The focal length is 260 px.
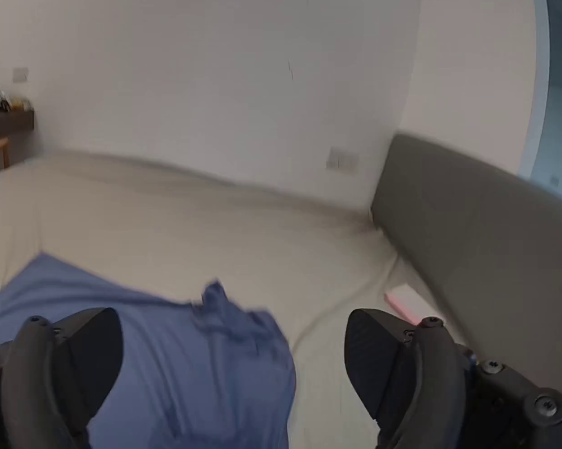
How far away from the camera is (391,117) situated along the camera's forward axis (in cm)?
131.2

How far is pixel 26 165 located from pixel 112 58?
0.771m

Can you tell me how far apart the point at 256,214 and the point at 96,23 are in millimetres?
1426

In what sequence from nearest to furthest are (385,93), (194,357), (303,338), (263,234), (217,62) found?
1. (194,357)
2. (303,338)
3. (263,234)
4. (217,62)
5. (385,93)

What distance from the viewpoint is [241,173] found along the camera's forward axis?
139.0 cm

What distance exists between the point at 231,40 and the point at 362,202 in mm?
1174

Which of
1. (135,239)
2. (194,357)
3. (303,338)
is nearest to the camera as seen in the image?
(194,357)

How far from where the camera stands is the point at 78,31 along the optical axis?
861 millimetres

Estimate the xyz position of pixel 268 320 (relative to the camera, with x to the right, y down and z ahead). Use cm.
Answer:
(-2.4, 22.5, 57.8)

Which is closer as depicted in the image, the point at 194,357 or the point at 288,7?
the point at 194,357

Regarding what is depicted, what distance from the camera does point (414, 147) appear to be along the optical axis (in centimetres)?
111.4

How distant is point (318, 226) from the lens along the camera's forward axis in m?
1.142

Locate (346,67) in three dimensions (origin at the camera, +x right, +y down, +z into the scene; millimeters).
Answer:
(377, -808, 1170)

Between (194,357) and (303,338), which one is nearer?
(194,357)

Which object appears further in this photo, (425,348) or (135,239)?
(135,239)

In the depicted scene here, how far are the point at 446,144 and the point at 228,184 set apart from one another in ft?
3.514

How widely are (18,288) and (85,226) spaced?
1.104 ft

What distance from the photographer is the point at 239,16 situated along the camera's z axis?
993 millimetres

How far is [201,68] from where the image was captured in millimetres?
1103

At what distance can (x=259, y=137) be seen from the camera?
4.286 ft

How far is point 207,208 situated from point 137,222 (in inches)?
12.36

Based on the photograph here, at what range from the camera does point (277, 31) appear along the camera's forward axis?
3.453ft

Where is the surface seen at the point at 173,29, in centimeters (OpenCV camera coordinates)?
(-51.8, -101.0, 97.8)
